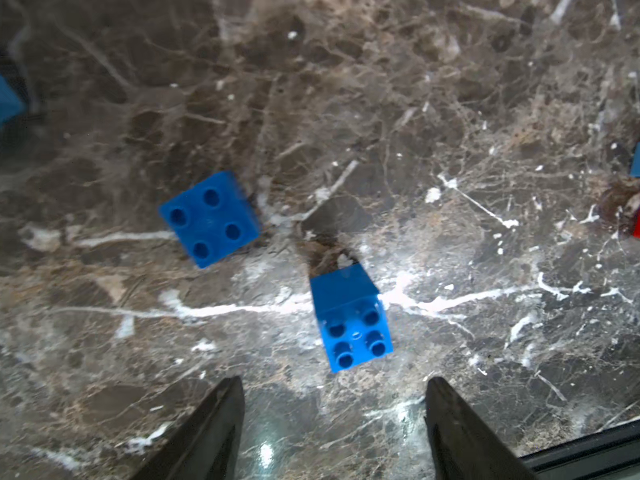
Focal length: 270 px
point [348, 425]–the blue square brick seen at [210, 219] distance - 161 millimetres
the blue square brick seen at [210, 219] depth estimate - 123 millimetres
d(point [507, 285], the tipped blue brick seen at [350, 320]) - 123 millimetres
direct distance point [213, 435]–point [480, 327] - 175 millimetres
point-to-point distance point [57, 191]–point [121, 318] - 66 millimetres
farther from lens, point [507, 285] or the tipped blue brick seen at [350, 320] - point [507, 285]
